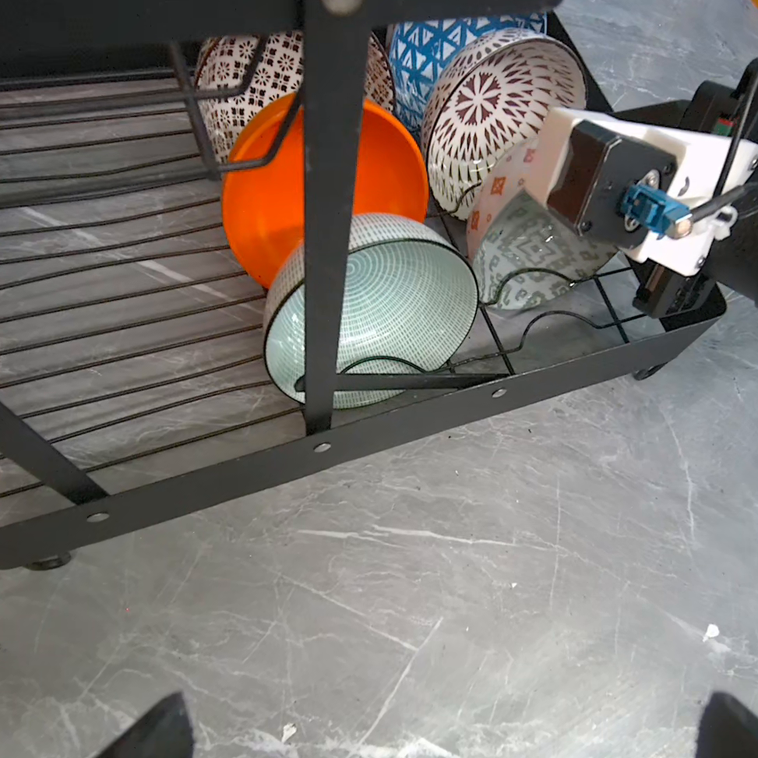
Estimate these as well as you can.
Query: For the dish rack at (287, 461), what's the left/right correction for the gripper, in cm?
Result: left by 7.7 cm
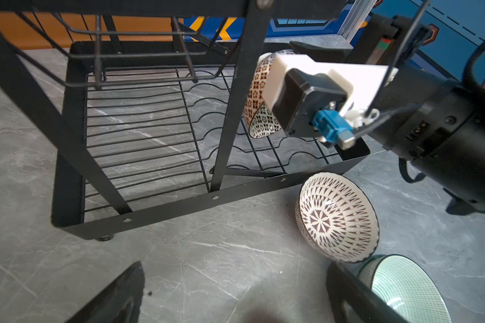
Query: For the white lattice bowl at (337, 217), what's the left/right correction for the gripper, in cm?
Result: right by 16.0 cm
